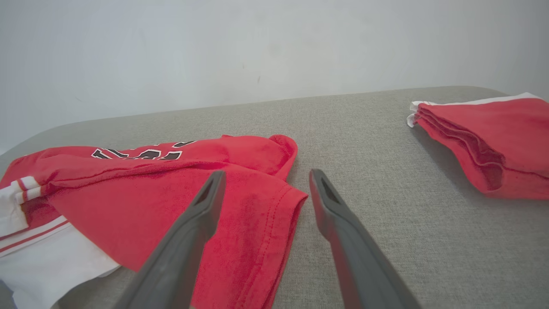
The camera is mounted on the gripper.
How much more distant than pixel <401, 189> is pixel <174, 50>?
321 mm

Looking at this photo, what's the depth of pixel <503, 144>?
155 mm

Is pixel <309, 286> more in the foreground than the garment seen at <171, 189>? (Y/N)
Y

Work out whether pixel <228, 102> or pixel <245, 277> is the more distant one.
Pixel <228, 102>

